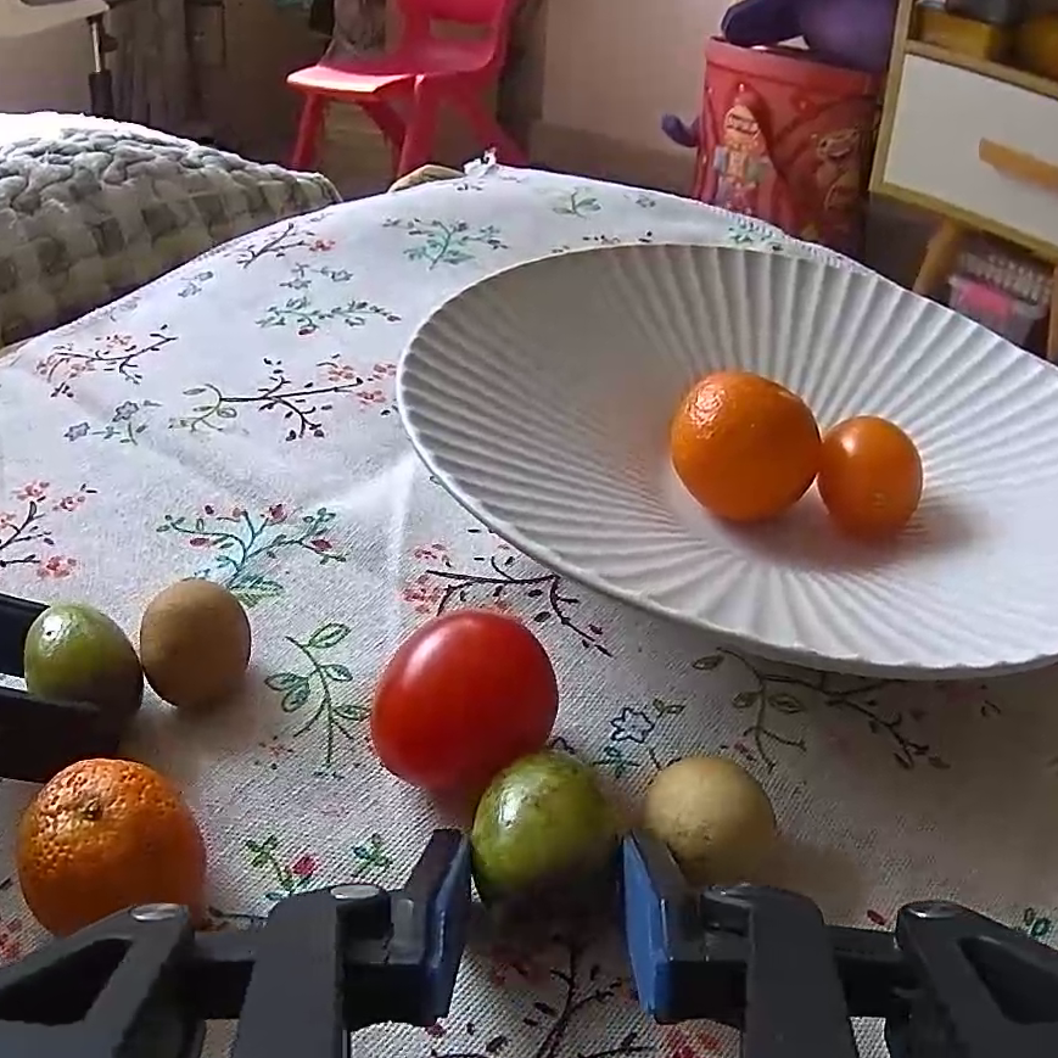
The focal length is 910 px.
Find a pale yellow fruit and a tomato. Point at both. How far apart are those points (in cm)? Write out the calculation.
Pale yellow fruit: at (709, 817), depth ≈ 15.6 cm
Tomato: at (464, 700), depth ≈ 16.5 cm
Gap in the image plane ≈ 4.8 cm
Depth gap = 16.5 − 15.6 = 0.9 cm
Total distance = √(gap in the image plane² + depth gap²) = √(4.8² + 0.9²) = 4.9 cm
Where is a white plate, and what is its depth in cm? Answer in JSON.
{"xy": [550, 348], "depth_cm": 26.3}
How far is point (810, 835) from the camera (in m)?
0.174
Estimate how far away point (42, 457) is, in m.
0.259
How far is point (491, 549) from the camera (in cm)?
23.0
